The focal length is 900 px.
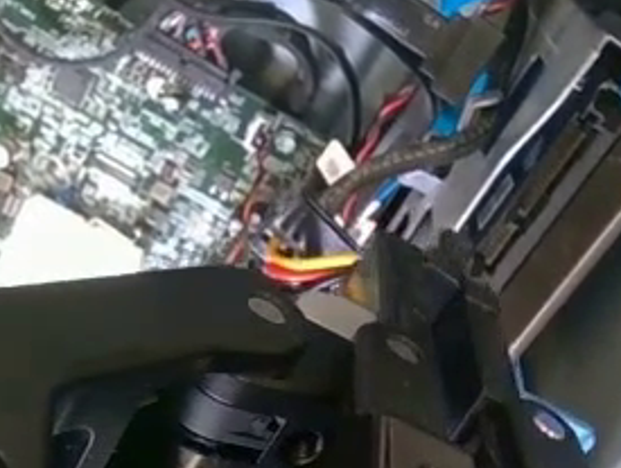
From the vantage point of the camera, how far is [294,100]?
1.037 ft

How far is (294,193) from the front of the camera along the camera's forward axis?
32.3 centimetres

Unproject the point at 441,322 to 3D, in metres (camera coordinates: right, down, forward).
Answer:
(0.021, 0.014, 0.143)

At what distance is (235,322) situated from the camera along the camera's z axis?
0.348ft

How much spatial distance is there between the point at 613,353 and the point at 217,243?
15.5cm

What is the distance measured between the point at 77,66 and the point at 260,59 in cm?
6.2

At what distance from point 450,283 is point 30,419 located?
8.3 cm

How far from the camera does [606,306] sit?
0.849ft

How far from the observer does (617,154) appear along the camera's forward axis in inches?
6.94

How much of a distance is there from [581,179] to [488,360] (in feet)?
0.22

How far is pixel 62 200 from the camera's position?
33.8 centimetres

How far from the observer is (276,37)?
0.30 metres

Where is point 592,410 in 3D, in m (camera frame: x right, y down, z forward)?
(0.077, 0.048, 0.236)

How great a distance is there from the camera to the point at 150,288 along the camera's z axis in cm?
10.4

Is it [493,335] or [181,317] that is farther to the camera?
[493,335]

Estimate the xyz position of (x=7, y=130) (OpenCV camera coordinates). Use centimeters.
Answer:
(-10.6, -3.6, 33.0)

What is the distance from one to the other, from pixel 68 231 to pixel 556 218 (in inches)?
8.18

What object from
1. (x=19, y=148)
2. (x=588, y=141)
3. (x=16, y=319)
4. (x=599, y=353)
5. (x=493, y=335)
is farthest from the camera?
(x=19, y=148)

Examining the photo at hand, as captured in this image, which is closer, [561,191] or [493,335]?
[493,335]

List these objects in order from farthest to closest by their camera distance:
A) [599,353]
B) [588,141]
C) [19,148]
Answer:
[19,148]
[599,353]
[588,141]

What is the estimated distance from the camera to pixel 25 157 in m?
0.33

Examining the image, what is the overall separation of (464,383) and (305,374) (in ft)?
0.10

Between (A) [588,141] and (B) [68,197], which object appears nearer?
(A) [588,141]
